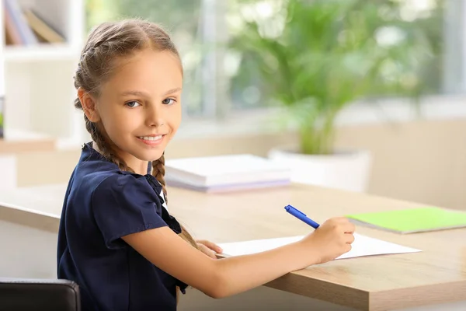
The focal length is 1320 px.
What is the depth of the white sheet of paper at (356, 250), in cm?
189.0
